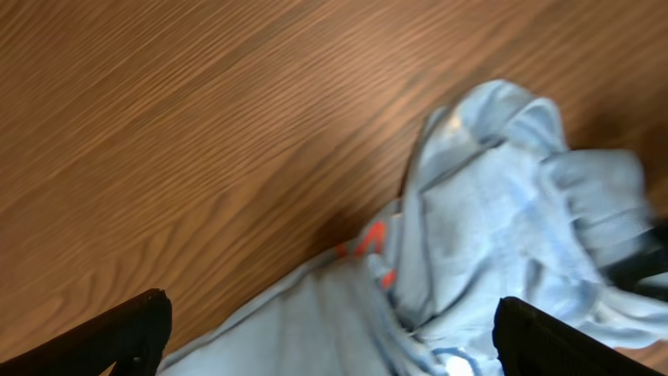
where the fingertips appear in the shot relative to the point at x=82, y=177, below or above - Below
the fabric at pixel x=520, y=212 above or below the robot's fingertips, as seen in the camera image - Above
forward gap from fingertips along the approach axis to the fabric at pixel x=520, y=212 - 12.6 centimetres
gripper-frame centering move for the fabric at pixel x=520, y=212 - Right: 12.5 centimetres; down: 4.2 centimetres
